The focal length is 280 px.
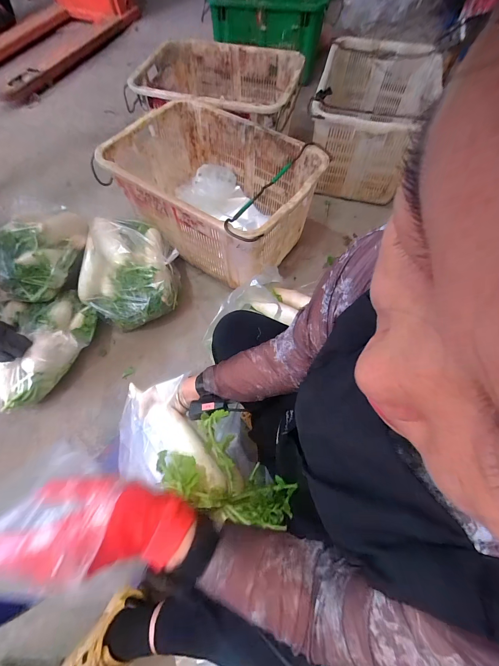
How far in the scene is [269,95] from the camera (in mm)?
1358

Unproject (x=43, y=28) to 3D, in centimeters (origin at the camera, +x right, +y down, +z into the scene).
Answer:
(-133.4, -196.6, 180.9)

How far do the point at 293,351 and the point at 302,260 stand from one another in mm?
870

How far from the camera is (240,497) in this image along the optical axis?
1.537 ft

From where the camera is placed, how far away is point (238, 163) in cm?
115.0

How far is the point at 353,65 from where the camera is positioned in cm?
119.2

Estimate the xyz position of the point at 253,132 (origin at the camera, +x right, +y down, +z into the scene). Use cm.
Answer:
(1.3, -70.3, 98.2)

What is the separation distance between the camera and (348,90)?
4.176 ft

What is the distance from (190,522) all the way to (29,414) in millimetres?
853

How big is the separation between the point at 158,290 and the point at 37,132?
1.37m

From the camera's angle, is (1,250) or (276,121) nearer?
(1,250)

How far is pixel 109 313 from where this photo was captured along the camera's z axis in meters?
0.94

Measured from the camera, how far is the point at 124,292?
88.6cm

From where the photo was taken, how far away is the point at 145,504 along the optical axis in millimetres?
293

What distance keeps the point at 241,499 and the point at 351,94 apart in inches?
66.06

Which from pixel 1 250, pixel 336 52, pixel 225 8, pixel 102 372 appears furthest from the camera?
pixel 225 8

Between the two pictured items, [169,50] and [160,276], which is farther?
[169,50]

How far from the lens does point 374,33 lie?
162.7 cm

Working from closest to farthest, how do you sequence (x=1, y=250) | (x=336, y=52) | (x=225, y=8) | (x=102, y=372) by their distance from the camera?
(x=1, y=250), (x=102, y=372), (x=336, y=52), (x=225, y=8)

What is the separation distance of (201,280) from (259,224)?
0.35 m

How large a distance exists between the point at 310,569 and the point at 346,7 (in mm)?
2499

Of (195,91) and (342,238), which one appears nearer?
(342,238)

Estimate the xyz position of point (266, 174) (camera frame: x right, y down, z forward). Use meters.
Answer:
(0.065, -0.621, 1.100)
